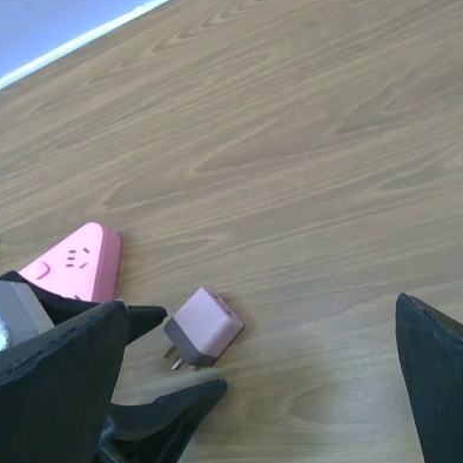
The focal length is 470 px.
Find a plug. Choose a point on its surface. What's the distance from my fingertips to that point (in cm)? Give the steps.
Where the fingertips would meet: at (259, 309), depth ≈ 14.9 cm
Plug: at (205, 327), depth ≈ 32.9 cm
Forward = object depth - fingertip depth = 32.9 - 14.9 = 18.0 cm
Right of the fingertips ≈ -4.5 cm
Down from the fingertips ≈ 3.6 cm
Distance = √(forward² + right² + down²) = √(18.0² + (-4.5)² + 3.6²) = 18.9 cm
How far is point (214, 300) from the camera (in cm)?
33.5
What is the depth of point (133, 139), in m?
0.466
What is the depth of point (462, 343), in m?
0.102
